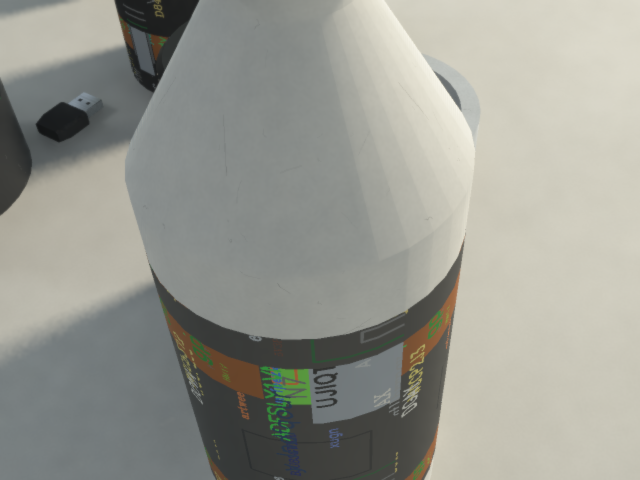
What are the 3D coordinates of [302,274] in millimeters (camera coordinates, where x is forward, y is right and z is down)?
(128, -3, 6)

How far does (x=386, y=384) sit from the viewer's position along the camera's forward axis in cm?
15.9

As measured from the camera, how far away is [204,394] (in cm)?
17.2

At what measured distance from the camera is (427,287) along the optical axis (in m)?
0.145

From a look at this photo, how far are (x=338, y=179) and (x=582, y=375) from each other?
0.165 m

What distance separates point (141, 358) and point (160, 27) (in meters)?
0.150

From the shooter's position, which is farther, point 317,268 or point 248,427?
point 248,427

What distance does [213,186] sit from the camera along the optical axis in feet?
0.419

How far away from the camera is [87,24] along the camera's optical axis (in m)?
0.424

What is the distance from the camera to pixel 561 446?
238mm

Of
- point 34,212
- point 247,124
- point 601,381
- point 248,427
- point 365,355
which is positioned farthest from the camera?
point 34,212

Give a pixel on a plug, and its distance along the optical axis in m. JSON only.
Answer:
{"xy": [68, 117], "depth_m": 0.353}

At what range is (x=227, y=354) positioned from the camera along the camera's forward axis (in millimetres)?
150

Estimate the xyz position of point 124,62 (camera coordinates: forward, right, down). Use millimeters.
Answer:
(396, -101, -92)

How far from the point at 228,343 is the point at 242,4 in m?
0.064

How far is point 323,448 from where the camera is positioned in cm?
17.1

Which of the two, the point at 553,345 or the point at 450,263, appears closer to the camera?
the point at 450,263
